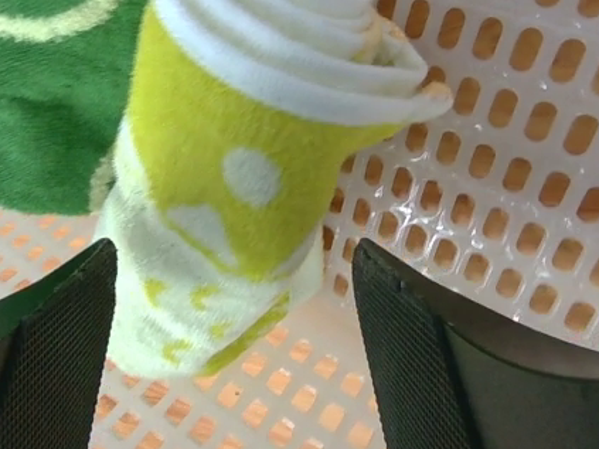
depth at the spot at pixel (172, 366): 17.1cm
which nearer the spot at pixel (441, 50) vs the spot at pixel (211, 122): The spot at pixel (211, 122)
the spot at pixel (517, 29) observed depth: 13.8cm
